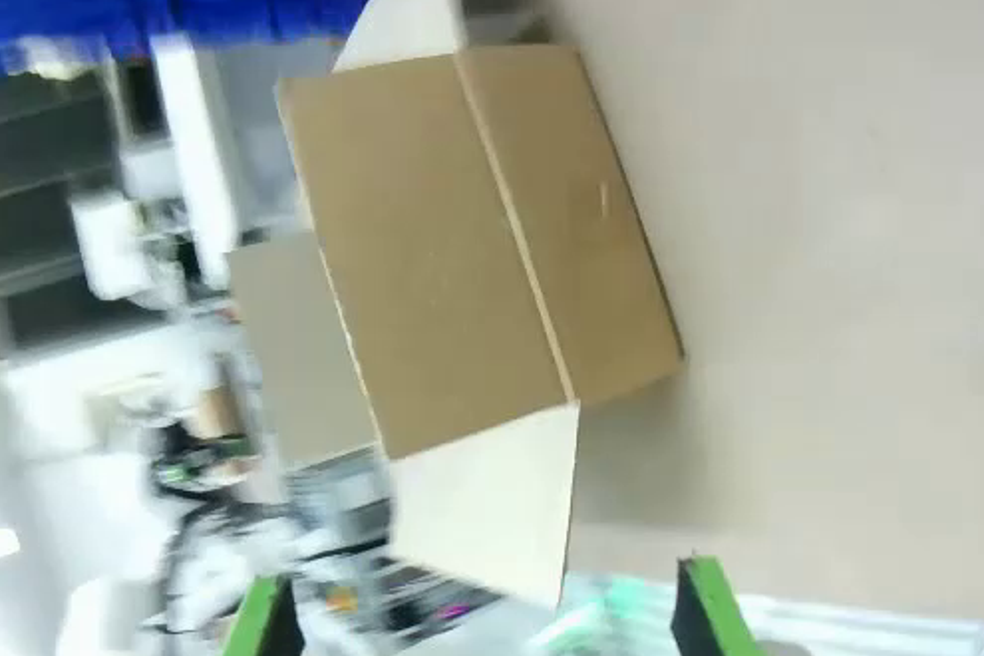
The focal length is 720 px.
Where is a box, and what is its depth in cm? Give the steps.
Position in the image: (486, 275)
Endpoints: (383, 65), (537, 598)
Size in pixels = √((537 - 383)² + (598 - 65)²) = 555 px
True size ≈ 36.0 cm
Distance from the camera = focal length · true size / size in pixels = 720 · 36.0 / 555 = 46.7 cm
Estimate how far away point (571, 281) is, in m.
0.45
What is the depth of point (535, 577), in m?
0.45
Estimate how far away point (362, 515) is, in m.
2.53
